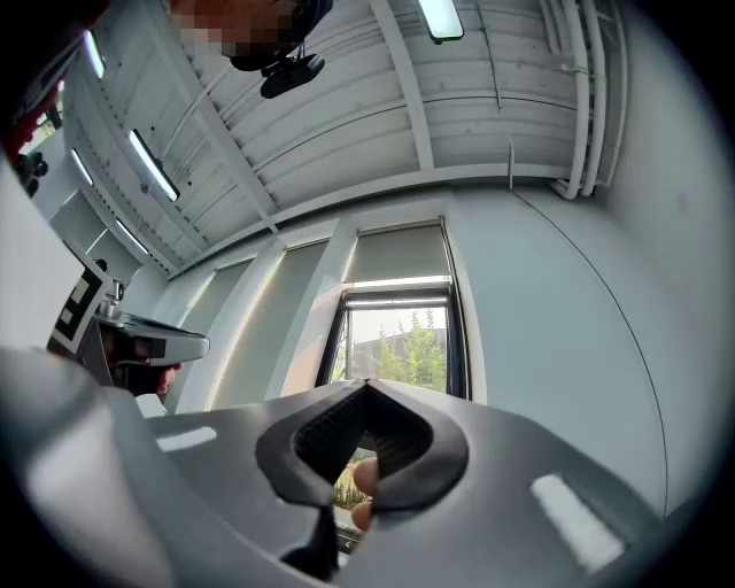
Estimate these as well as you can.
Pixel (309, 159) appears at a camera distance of 136 centimetres.
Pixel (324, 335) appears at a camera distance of 98 centimetres.
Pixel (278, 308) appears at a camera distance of 132 centimetres.
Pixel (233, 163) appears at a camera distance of 128 centimetres.
